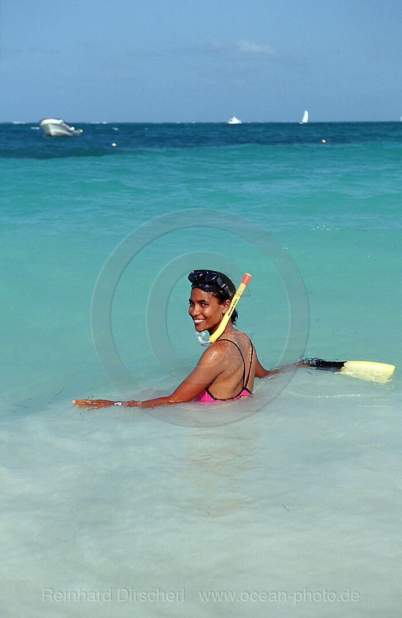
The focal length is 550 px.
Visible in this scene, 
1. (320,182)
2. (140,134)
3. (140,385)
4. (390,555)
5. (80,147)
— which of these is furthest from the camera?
(140,134)

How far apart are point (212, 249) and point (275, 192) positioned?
231 inches

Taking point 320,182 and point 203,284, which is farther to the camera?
point 320,182

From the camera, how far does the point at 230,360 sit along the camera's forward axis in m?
3.73

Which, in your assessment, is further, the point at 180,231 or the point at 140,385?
the point at 180,231

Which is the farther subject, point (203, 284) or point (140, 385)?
point (140, 385)

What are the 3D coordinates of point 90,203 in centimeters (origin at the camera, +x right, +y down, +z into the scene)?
(-274, -261, 1372)

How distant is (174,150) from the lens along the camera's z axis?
27547mm

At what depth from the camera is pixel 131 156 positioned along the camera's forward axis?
24.5m

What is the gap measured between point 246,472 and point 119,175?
16.1 meters

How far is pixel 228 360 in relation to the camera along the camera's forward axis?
3709 mm

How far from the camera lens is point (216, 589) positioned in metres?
2.31

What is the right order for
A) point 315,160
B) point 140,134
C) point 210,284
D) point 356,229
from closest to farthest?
point 210,284
point 356,229
point 315,160
point 140,134

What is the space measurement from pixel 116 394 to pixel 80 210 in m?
8.98

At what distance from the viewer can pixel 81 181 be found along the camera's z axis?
16.7 m

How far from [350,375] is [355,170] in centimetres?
1603

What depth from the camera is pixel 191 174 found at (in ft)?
60.7

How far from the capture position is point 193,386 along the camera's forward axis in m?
3.69

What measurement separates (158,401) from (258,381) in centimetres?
98

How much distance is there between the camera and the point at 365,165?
20.5m

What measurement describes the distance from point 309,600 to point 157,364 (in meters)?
3.40

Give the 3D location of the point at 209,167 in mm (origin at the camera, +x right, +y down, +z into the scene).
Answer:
(312, -5147, 20172)

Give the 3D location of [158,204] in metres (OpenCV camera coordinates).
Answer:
(-1.06, -2.59, 13.77)
